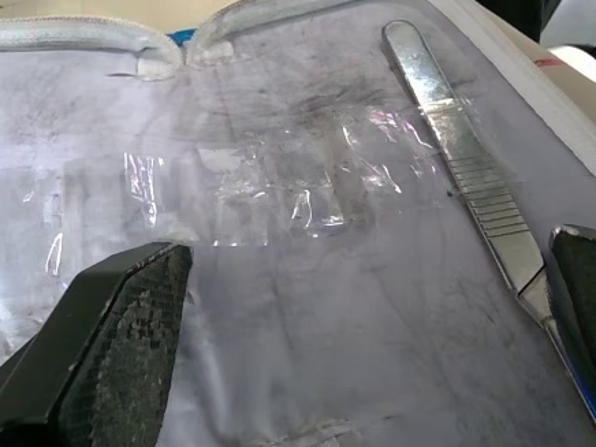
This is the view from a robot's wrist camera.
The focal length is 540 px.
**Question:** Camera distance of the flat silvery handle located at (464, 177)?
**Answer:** 4.5 in

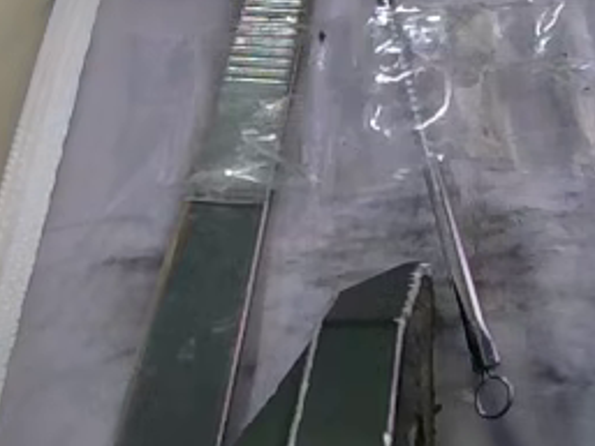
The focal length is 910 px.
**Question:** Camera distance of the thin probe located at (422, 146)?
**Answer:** 4.4 in

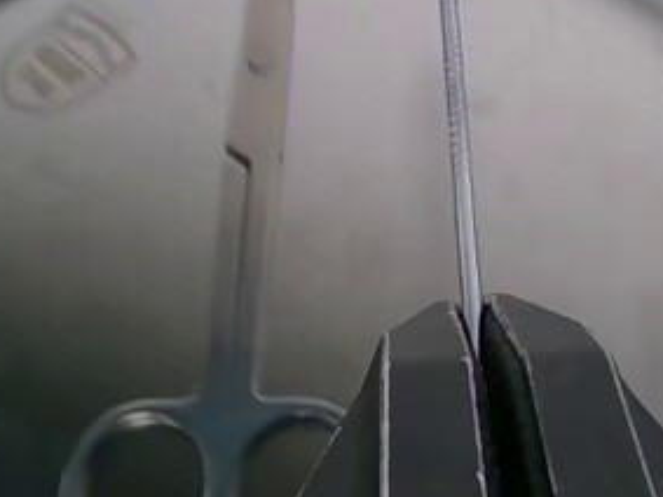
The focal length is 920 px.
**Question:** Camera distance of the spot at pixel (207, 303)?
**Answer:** 5.5 in

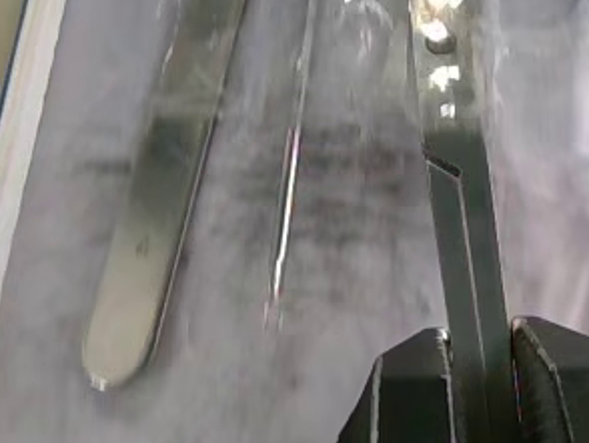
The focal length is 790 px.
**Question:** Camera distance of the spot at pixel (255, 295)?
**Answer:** 4.7 in

